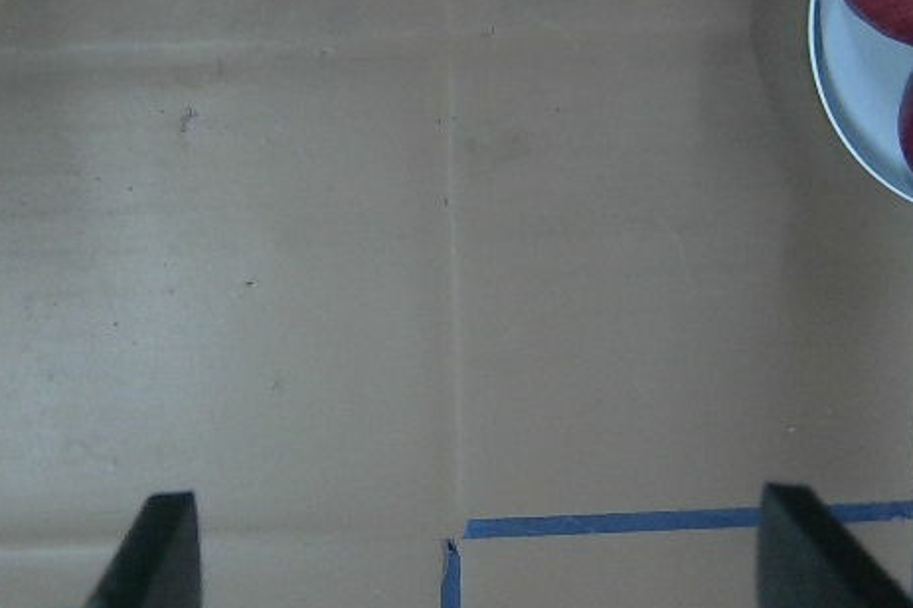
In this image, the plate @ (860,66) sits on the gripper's right.
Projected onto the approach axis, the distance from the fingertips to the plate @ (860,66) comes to 10.2 inches.
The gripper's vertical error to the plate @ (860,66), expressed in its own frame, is 3.4 inches up.
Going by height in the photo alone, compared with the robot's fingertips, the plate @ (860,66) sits higher.
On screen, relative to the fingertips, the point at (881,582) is lower.
